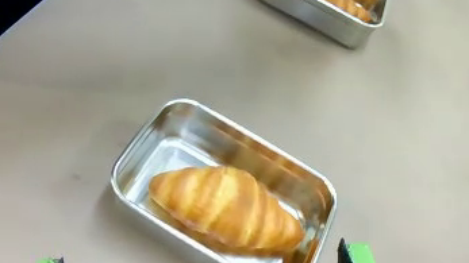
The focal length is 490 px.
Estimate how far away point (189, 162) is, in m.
0.487
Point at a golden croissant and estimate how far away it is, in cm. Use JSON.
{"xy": [220, 202], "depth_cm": 42.1}
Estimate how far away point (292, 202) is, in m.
0.466
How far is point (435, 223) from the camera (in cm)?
51.8
